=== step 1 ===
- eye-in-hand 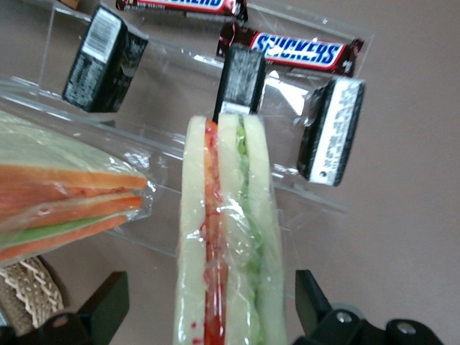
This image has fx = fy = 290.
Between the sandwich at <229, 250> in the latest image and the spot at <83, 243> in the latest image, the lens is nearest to the sandwich at <229, 250> in the latest image.
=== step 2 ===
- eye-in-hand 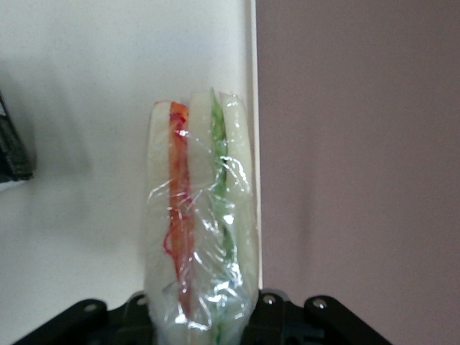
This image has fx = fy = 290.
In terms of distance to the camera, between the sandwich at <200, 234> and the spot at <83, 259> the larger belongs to the spot at <83, 259>.
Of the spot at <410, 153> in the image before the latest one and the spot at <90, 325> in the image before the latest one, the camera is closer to the spot at <90, 325> in the image before the latest one.
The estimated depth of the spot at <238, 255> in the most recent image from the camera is 119 millimetres.
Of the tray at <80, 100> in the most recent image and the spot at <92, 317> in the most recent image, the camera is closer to the spot at <92, 317> in the most recent image.
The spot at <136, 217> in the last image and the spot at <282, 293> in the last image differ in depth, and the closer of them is the spot at <282, 293> in the last image.
